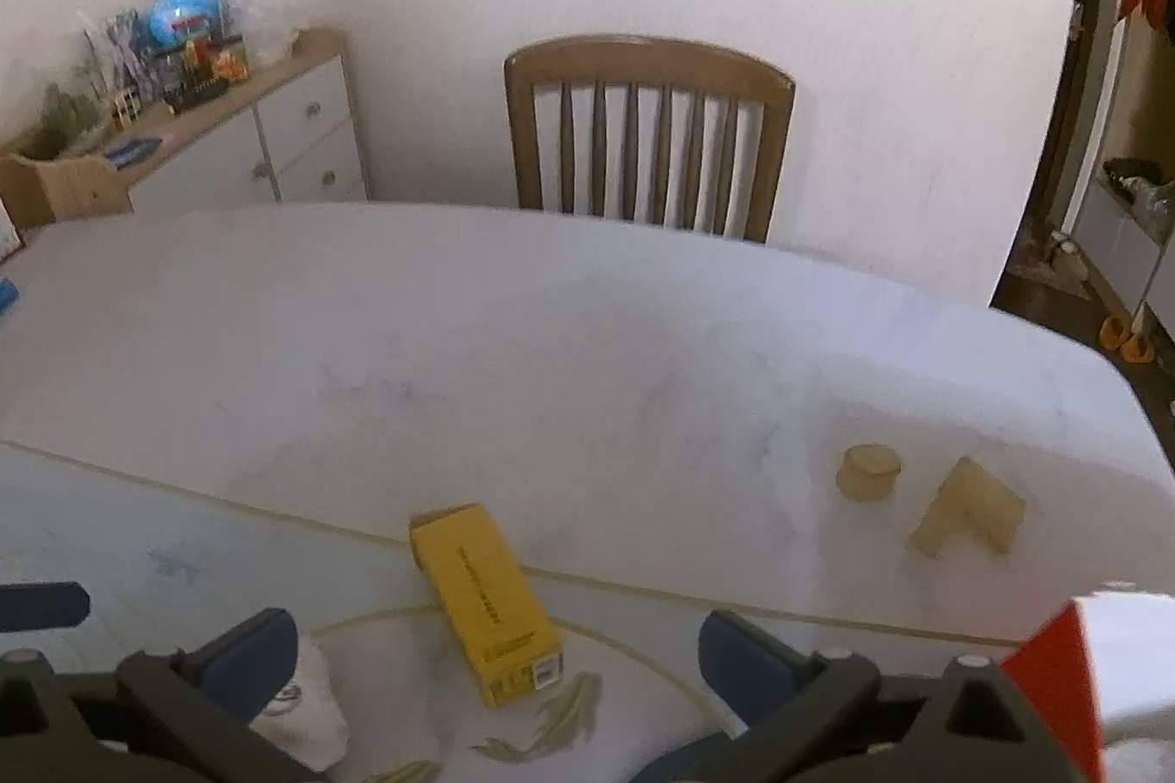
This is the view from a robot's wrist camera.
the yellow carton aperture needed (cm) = 3.0
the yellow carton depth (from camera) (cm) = 21.6
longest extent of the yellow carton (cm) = 7.8
